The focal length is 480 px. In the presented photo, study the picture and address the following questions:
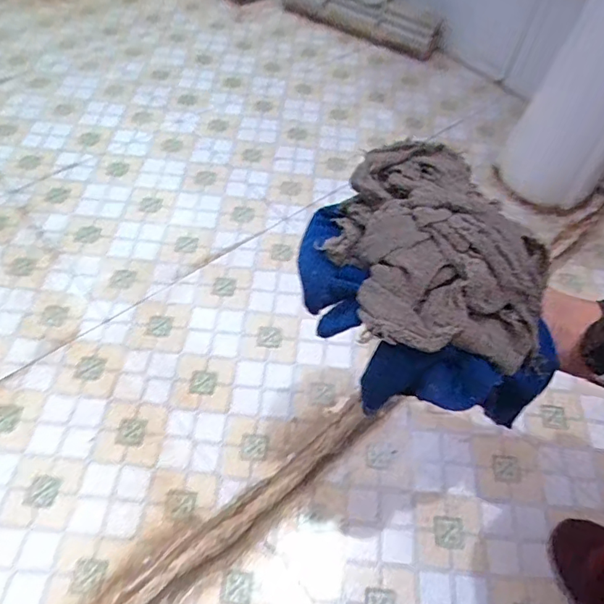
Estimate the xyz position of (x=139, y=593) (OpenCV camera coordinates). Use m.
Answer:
(-0.149, 0.266, 0.442)

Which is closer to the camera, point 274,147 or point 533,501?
point 533,501

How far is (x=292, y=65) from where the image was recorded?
3.122ft

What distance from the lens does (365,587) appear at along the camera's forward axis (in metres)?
0.465

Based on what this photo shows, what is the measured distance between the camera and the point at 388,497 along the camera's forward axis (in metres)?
0.512

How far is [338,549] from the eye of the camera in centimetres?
48.2

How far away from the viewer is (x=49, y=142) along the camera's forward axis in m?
0.783

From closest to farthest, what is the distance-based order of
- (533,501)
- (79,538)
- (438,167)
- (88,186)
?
(438,167) → (79,538) → (533,501) → (88,186)

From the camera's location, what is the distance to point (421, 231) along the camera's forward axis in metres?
0.290

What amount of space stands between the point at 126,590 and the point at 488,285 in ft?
1.394

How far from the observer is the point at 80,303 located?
623mm

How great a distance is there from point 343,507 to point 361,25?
3.194 ft

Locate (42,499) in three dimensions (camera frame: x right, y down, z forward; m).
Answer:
(-0.262, 0.199, 0.489)

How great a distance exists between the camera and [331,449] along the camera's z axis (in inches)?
20.89

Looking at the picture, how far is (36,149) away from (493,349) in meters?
0.777

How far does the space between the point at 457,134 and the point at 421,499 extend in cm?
65.9

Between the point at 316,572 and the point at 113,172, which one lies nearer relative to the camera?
the point at 316,572

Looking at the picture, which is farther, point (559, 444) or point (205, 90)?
point (205, 90)

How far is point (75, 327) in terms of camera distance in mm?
602

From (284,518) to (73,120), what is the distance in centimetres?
72.2

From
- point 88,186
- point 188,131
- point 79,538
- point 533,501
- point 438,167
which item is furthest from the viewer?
point 188,131

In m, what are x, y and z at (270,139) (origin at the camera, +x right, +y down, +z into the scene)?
(-0.052, -0.269, 0.804)

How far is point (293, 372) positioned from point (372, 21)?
0.805m
